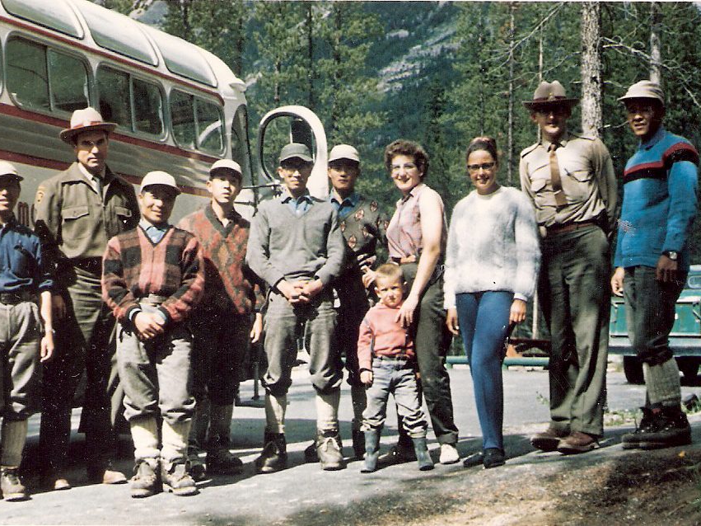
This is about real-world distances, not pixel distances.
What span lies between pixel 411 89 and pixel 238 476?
39.4 metres

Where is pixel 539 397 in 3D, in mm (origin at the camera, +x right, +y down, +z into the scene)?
(2123, 1516, 10267)

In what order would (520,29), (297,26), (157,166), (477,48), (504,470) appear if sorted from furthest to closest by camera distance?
(477,48) → (520,29) → (297,26) → (157,166) → (504,470)

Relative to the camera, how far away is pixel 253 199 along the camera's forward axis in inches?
398

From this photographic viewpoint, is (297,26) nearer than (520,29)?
Yes

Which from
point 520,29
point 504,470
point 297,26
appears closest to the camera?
point 504,470

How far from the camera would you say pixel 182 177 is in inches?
343

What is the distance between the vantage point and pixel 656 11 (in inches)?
457

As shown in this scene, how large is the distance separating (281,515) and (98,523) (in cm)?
99

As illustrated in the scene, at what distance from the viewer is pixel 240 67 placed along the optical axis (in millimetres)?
13389

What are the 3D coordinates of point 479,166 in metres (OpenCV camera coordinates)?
(0.76, -0.56, 5.34)

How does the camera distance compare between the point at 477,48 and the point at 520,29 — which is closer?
the point at 520,29

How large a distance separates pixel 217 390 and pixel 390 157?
1.93 m

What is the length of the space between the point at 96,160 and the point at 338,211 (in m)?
1.60

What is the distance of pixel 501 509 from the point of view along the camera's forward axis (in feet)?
15.0

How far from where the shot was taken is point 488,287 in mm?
5334

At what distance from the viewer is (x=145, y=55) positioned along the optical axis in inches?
317

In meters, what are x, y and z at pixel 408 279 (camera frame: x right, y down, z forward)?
(0.37, 0.10, 5.70)

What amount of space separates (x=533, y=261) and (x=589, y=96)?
4.06m

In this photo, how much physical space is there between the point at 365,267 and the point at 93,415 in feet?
6.57

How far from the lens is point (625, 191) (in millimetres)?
5500

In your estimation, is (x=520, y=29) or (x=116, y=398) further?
(x=520, y=29)

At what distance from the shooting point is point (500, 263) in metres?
5.34
